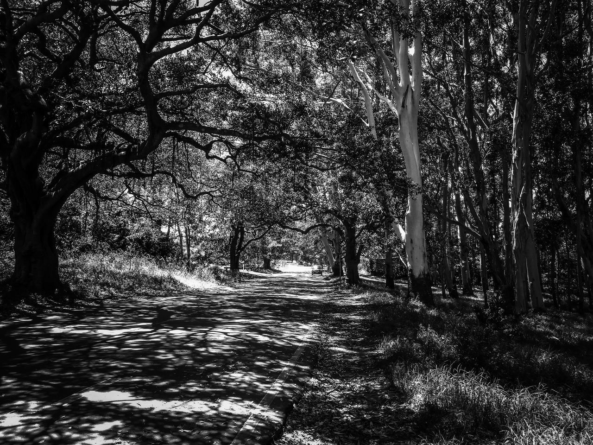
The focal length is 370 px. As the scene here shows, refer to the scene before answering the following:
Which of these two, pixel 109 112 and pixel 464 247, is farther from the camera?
pixel 464 247

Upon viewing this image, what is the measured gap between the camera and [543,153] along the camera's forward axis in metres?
17.3

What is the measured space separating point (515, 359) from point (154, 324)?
304 inches

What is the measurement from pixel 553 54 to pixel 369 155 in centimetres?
896

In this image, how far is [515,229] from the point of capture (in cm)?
1153

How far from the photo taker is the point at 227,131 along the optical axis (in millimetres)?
11961

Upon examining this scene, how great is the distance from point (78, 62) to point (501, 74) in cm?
1578

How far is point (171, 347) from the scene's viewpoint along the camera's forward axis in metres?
6.86

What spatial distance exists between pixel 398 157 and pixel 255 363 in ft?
36.4

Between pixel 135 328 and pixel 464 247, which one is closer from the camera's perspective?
pixel 135 328

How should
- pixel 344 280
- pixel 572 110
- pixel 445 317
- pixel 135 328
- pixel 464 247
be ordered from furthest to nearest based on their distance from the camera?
pixel 344 280 → pixel 464 247 → pixel 572 110 → pixel 445 317 → pixel 135 328

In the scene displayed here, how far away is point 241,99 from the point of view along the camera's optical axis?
13.9 metres

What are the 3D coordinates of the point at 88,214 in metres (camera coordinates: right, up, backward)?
(-11.35, 0.44, -19.94)

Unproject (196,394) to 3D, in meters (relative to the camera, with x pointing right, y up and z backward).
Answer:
(-1.29, -2.21, -4.69)

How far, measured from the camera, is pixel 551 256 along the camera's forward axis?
24.8 metres

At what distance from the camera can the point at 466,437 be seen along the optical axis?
12.0ft

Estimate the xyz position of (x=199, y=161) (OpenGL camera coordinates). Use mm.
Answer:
(-5504, 3455, -20750)

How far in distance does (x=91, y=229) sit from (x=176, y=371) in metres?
22.6

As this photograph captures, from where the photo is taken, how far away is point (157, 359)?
599 cm

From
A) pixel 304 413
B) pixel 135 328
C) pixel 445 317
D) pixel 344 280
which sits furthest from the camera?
pixel 344 280

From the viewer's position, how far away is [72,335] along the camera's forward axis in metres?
7.33

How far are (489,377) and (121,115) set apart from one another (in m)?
14.6

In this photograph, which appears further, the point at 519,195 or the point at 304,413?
the point at 519,195
